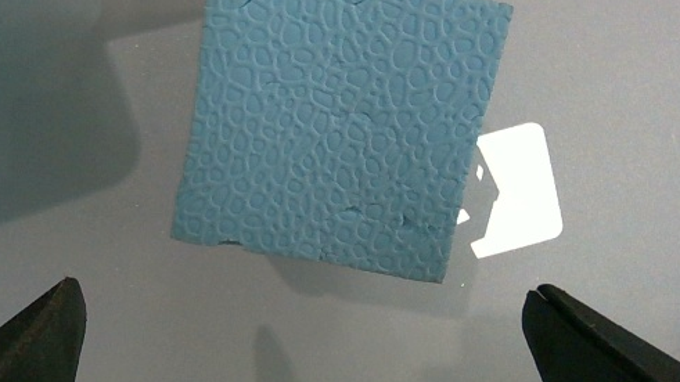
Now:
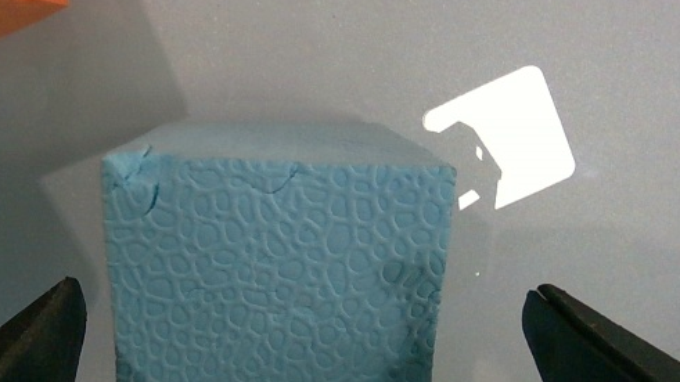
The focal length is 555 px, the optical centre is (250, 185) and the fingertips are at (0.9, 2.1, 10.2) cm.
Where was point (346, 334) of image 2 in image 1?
[395, 144]
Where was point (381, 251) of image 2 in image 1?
[438, 71]
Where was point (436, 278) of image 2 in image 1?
[481, 104]
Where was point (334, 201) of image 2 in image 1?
[406, 19]
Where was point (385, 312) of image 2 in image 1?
[433, 128]
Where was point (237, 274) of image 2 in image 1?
[311, 74]
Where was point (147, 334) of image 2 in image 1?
[222, 117]
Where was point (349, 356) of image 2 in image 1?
[395, 165]
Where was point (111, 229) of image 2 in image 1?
[210, 15]
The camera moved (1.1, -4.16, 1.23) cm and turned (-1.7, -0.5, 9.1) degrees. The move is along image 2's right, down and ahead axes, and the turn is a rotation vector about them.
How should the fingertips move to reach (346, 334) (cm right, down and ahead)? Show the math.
In image 1: (395, 144)
Lens distortion: small
Without the rotation = (395, 144) rotated by (1.7, 0.5, -9.1) degrees = (391, 104)
Shift in y = 104 - 334 = -230 px
Pixels from centre = 104 - 185 = -81 px
Depth = (focal length * move down - pixels from centre * move ahead) / shift = (555 * (-4.16) - (-81) * 1.23) / (-230) = (-2308.8 - (-99.63)) / (-230) = -2209.17 / (-230) = 9.6 cm
Right of the camera = (x - centre x) * depth / focal length = (346 - 250) * 9.6 / 555 = 1.7 cm
Down from the camera = (y - centre y) * depth / focal length = (334 - 185) * 9.6 / 555 = 2.6 cm
Offset = (right, down, depth) - fingertips = (1.7, 2.6, 9.6) - (0.9, 2.1, 10.2) = (0.8, 0.5, -0.6) cm
Between the fingers? yes
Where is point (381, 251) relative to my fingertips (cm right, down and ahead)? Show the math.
In image 1: (438, 71)
Lens distortion: small
Without the rotation = (438, 71) rotated by (1.7, 0.5, -9.1) degrees = (423, 24)
Shift in y = 24 - 251 = -227 px
Pixels from centre = 24 - 185 = -161 px
Depth = (focal length * move down - pixels from centre * move ahead) / shift = (555 * (-4.16) - (-161) * 1.23) / (-227) = (-2308.8 - (-198.03)) / (-227) = -2110.77 / (-227) = 9.3 cm
Right of the camera = (x - centre x) * depth / focal length = (381 - 250) * 9.3 / 555 = 2.2 cm
Down from the camera = (y - centre y) * depth / focal length = (251 - 185) * 9.3 / 555 = 1.1 cm
Offset = (right, down, depth) - fingertips = (2.2, 1.1, 9.3) - (0.9, 2.1, 10.2) = (1.3, -1.0, -0.9) cm
Between the fingers? maybe
